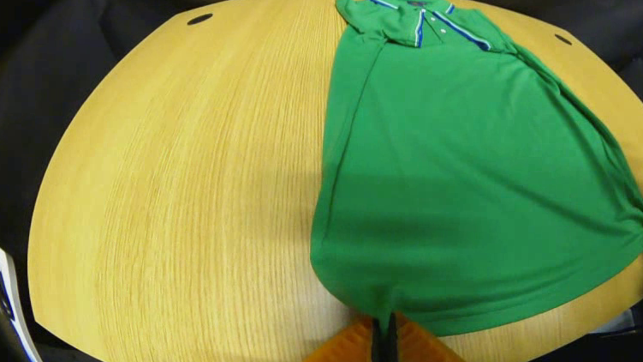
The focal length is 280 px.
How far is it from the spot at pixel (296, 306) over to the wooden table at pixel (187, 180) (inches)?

approx 5.5 in

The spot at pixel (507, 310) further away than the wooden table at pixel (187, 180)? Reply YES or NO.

NO

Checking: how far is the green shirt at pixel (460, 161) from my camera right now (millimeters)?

It's about 194 mm away.

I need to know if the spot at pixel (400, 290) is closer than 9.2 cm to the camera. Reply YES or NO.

NO

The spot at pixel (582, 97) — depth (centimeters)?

24.6 cm, roughly.

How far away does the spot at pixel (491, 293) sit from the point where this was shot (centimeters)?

Looks like 13.8 cm.

